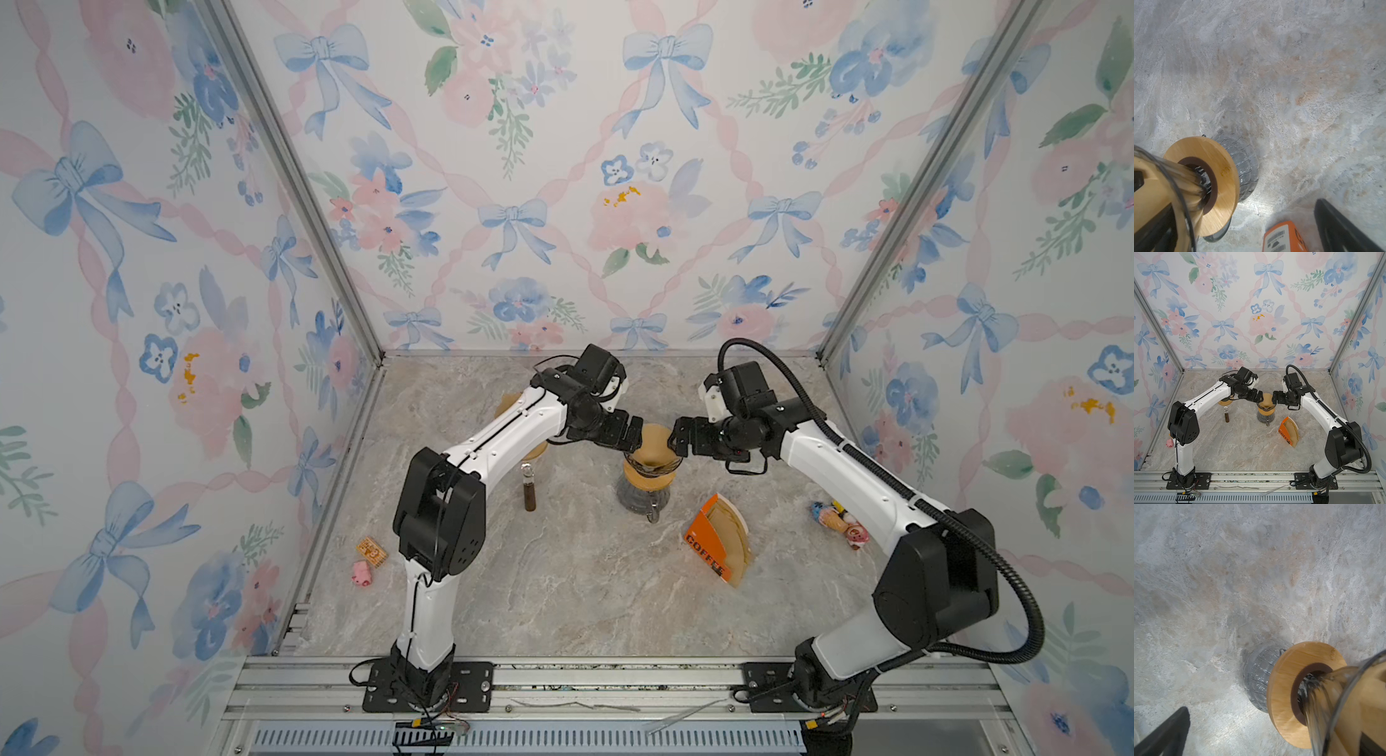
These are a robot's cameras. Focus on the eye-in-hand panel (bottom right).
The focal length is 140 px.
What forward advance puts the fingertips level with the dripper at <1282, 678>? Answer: Around 38 millimetres
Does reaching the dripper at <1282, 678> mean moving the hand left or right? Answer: Right
